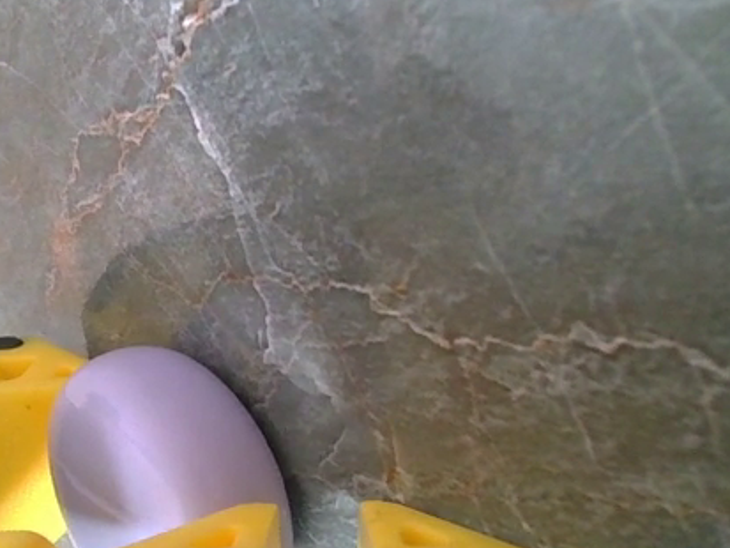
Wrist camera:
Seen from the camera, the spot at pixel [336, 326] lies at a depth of 3 in.
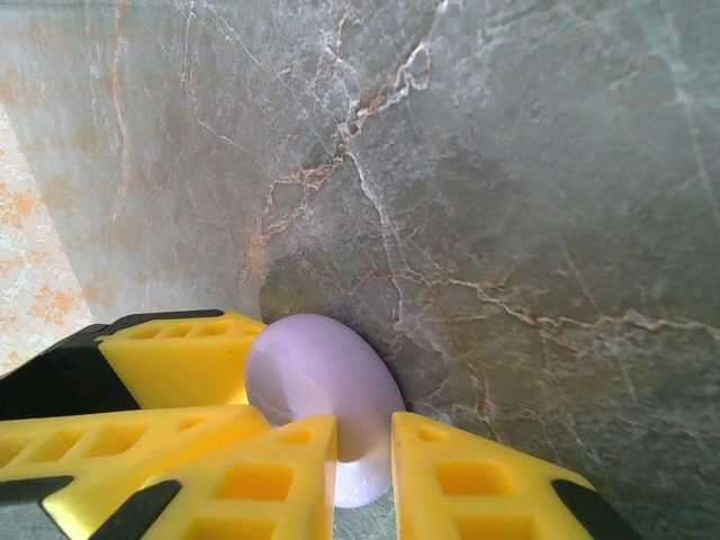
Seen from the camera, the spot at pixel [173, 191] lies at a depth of 7 in.
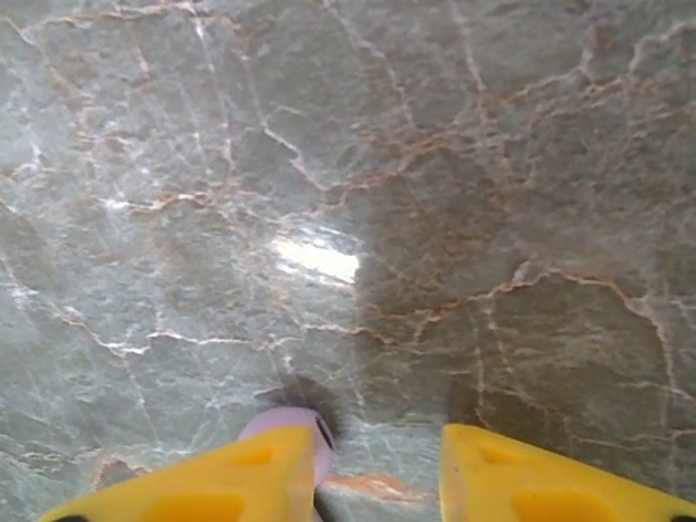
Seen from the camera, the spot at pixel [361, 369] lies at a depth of 4 in.
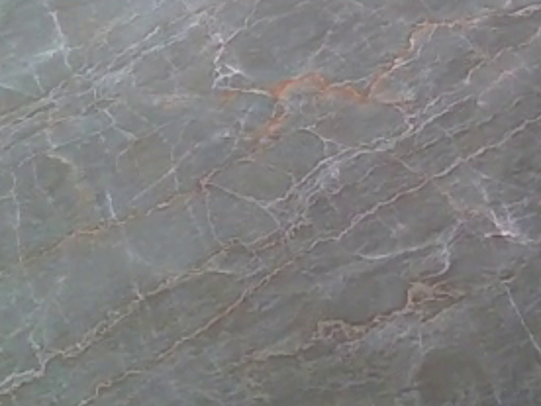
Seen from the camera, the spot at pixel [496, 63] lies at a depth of 9 in.
